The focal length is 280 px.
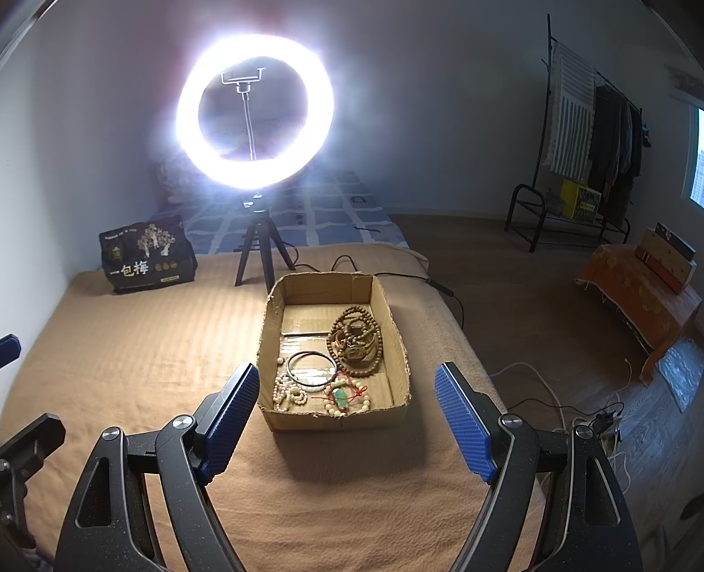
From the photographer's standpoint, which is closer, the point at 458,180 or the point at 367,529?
the point at 367,529

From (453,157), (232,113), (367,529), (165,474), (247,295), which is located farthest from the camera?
(453,157)

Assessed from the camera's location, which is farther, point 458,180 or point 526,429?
point 458,180

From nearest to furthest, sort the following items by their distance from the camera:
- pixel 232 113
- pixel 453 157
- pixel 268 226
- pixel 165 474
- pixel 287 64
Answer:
1. pixel 165 474
2. pixel 287 64
3. pixel 232 113
4. pixel 268 226
5. pixel 453 157

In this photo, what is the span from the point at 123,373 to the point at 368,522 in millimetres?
427

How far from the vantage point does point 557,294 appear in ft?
3.68

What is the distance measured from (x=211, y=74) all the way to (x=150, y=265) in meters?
0.41

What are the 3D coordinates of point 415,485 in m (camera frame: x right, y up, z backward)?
(0.071, -0.221, -0.242)

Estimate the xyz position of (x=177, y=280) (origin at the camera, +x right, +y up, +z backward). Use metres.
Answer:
(-0.390, 0.015, -0.527)

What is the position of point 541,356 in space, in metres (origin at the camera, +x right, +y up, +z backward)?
(0.688, -0.249, -0.804)

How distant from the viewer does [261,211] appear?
45.1cm

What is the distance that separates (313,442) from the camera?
0.28 metres

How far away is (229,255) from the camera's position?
0.63 metres

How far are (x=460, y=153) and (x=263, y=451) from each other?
190.9 cm

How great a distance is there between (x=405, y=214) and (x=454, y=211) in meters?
0.37

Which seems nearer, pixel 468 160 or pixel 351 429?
pixel 351 429

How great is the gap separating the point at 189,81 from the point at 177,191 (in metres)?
0.91

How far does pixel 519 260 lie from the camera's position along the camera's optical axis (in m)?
1.38

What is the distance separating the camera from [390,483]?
245 millimetres

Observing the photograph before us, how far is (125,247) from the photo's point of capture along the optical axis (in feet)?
1.50

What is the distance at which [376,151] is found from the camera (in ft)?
5.12

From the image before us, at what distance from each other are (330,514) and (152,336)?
1.360 ft

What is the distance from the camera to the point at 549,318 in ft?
3.20
